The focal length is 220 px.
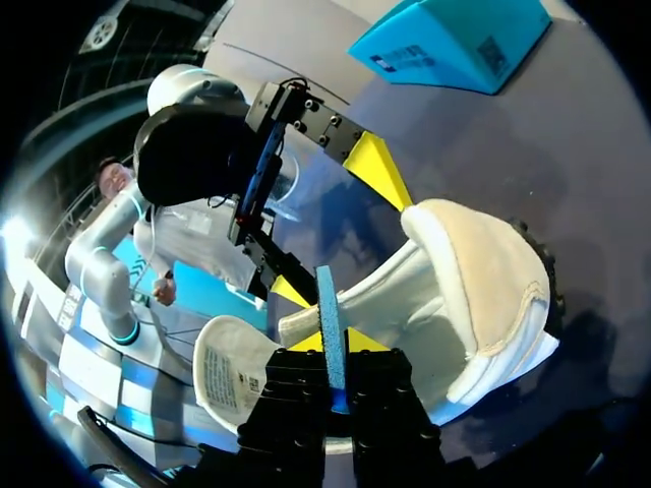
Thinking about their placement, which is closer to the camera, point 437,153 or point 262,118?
point 262,118

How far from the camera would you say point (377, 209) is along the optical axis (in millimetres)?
287

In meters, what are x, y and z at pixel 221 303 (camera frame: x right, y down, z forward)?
(-1.326, 0.597, 2.087)

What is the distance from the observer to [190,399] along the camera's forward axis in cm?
44.3

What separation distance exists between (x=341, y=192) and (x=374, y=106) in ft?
0.843

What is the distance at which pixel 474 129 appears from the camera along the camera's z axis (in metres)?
0.178

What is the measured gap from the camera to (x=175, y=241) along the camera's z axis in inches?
27.97

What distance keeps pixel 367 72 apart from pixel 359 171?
171.0 cm

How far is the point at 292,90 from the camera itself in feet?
0.298

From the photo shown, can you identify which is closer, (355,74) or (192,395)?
(192,395)

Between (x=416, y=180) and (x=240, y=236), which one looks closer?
(x=240, y=236)

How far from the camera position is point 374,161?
0.286 feet

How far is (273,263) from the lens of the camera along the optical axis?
0.483 feet

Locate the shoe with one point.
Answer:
(478, 295)

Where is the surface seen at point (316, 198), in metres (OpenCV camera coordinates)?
(-0.057, -0.127, 0.517)

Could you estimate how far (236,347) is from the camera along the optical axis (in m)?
0.105

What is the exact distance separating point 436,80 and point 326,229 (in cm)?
34.1

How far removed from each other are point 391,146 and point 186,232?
0.847 meters
